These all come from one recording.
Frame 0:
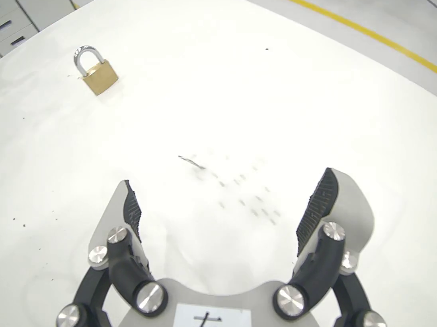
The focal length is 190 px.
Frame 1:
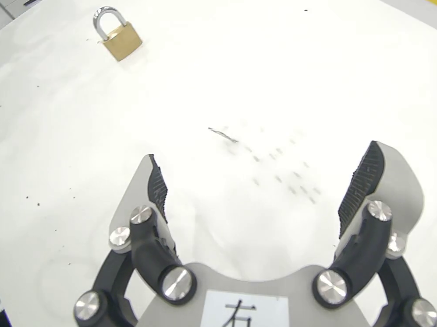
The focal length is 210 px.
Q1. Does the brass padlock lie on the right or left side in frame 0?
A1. Left

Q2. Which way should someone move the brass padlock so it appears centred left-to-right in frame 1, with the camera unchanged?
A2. Right

